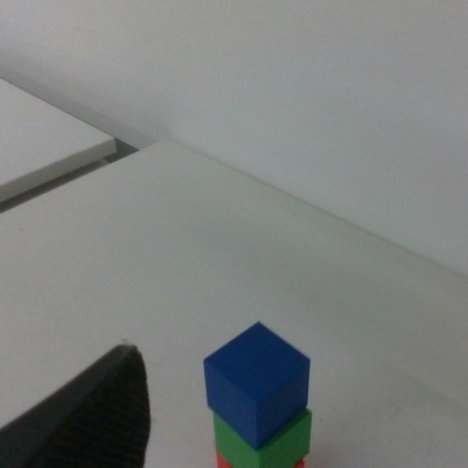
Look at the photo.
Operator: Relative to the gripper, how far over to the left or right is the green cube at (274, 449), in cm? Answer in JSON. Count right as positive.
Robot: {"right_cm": -2.2}
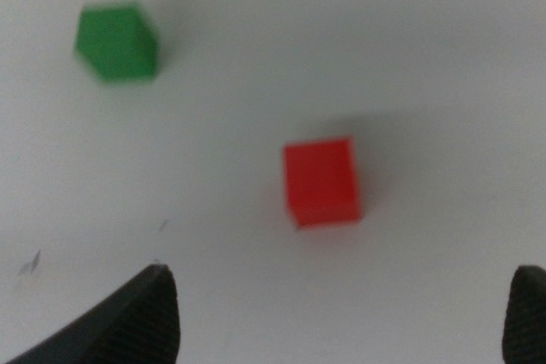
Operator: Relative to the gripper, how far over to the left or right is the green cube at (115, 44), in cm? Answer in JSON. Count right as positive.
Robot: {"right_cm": -17.0}
